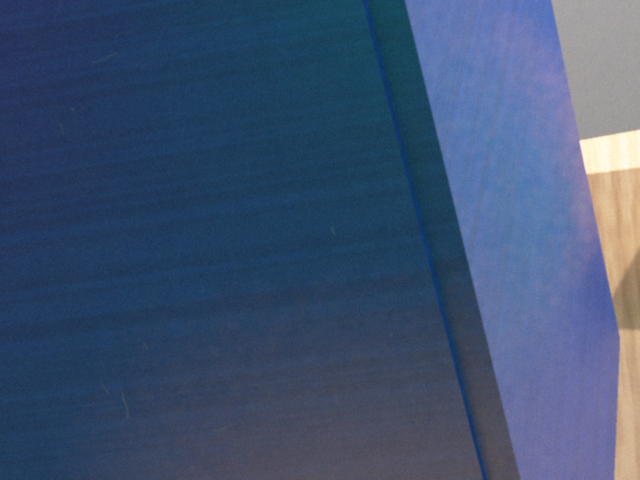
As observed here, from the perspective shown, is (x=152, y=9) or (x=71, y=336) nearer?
(x=152, y=9)

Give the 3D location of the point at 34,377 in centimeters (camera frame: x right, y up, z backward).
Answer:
(-6.3, -3.0, -42.1)

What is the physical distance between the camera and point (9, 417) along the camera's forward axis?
428 millimetres

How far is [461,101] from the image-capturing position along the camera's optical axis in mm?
412

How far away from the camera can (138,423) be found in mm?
423

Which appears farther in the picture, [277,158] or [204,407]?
[204,407]

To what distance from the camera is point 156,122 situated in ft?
1.26

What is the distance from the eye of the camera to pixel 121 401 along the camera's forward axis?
42.1 cm

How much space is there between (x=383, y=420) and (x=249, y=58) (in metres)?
0.09

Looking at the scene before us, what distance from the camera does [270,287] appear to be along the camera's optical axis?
40.0cm

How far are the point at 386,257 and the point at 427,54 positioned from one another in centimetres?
4.2

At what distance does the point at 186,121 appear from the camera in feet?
1.26

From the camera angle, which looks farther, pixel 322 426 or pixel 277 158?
pixel 322 426

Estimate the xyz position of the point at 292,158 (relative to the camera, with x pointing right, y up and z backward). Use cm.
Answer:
(-0.5, 1.6, -38.4)

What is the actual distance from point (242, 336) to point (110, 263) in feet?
0.10

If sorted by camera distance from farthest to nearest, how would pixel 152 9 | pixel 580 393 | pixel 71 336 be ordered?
pixel 580 393 → pixel 71 336 → pixel 152 9

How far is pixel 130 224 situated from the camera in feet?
1.30

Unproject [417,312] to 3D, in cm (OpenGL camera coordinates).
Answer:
(2.0, -1.5, -39.7)

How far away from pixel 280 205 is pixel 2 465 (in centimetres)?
9.7

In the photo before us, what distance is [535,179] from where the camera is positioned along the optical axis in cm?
50.4

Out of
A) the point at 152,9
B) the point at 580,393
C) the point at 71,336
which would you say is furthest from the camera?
the point at 580,393

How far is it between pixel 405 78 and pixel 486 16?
9.2 cm

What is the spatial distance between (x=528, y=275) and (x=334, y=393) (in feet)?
0.26
